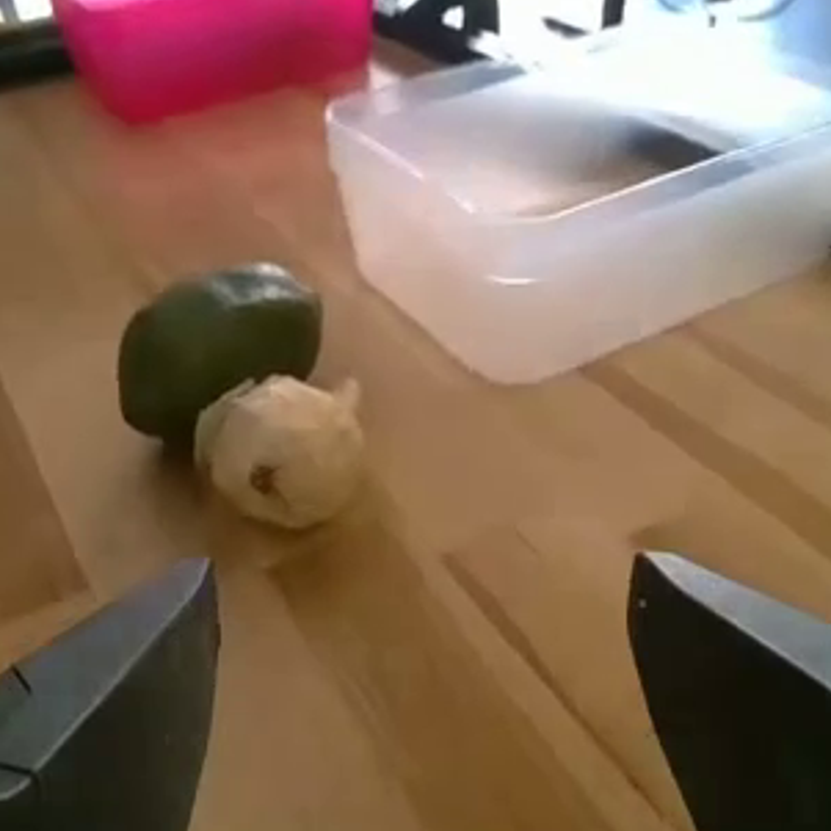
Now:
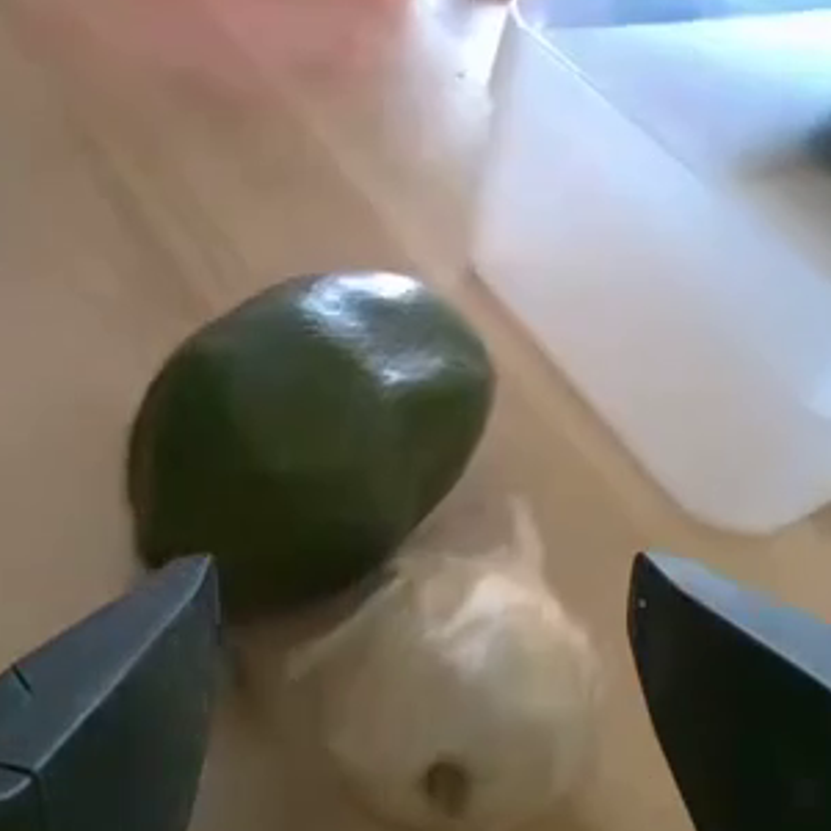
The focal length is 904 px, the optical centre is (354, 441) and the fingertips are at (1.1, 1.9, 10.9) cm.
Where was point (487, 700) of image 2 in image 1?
[264, 422]
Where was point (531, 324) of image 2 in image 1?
[391, 297]
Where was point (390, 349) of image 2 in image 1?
[240, 290]
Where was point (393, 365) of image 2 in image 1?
[243, 298]
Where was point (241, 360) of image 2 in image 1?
[159, 311]
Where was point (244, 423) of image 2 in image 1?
[166, 343]
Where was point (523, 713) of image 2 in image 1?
[287, 428]
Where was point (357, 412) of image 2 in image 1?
[222, 323]
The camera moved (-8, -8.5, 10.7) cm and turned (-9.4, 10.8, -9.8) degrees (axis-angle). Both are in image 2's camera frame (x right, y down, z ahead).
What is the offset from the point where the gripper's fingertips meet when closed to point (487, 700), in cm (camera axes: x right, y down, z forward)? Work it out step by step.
In image 1: (264, 422)
Lens distortion: small
Without the rotation = (264, 422) rotated by (9.4, -10.8, 9.8) degrees = (102, 237)
Shift in y = 237 - 700 = -463 px
Pixels from centre = 237 - 441 = -204 px
Depth = (focal length × move down - pixels from centre × move ahead) / shift = (904 × (-8.5) - (-204) × 10.7) / (-463) = (-7684 - (-2182.8)) / (-463) = -5501.2 / (-463) = 11.9 cm
Right of the camera = (x - centre x) × depth / focal length = (487 - 354) × 11.9 / 904 = 1.8 cm
Down from the camera = (y - centre y) × depth / focal length = (700 - 441) × 11.9 / 904 = 3.4 cm
Offset = (right, down, depth) - fingertips = (1.8, 3.4, 11.9) - (1.1, 1.9, 10.9) = (0.7, 1.5, 1.0) cm
Between the fingers? no
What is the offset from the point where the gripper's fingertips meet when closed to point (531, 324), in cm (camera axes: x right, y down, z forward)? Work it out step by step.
In image 1: (391, 297)
Lens distortion: small
Without the rotation = (391, 297) rotated by (9.4, -10.8, 9.8) degrees = (257, 132)
Shift in x = 257 - 531 = -274 px
Pixels from centre = 257 - 354 = -97 px
Depth = (focal length × move right - pixels from centre × move ahead) / shift = (904 × (-8) - (-97) × 10.7) / (-274) = (-7232 - (-1037.9)) / (-274) = -6194.1 / (-274) = 22.6 cm
Right of the camera = (x - centre x) × depth / focal length = (531 - 354) × 22.6 / 904 = 4.4 cm
Down from the camera = (y - centre y) × depth / focal length = (324 - 441) × 22.6 / 904 = -2.9 cm
Offset = (right, down, depth) - fingertips = (4.4, -2.9, 22.6) - (1.1, 1.9, 10.9) = (3.3, -4.8, 11.7) cm
Between the fingers? no
